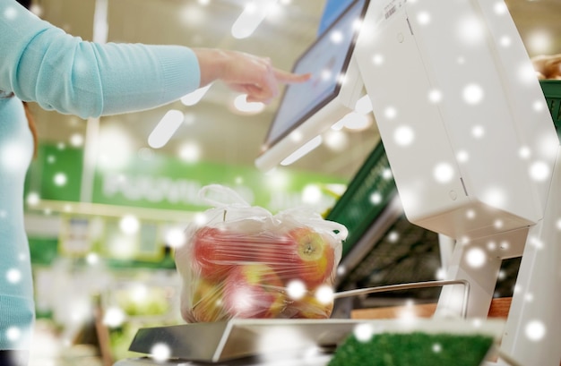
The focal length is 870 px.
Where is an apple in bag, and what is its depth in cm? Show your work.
Position in the image: (306, 258)
Endpoints: (297, 228), (316, 286)
Size in pixels = √((316 - 297)² + (286 - 228)²) = 61 px
Actual size ≈ 7.9 cm
Depth = focal length × actual size / size in pixels = 870 × 7.9 / 61 = 112.7 cm
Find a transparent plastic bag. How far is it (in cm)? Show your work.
Position in the image: (257, 261)
Endpoints: (176, 261), (338, 261)
Size in pixels = 338 - 176 = 162 px
Actual size ≈ 20.6 cm
Depth = focal length × actual size / size in pixels = 870 × 20.6 / 162 = 110.6 cm
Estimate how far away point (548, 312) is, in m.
1.092
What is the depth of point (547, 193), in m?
1.127
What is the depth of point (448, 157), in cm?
111.6
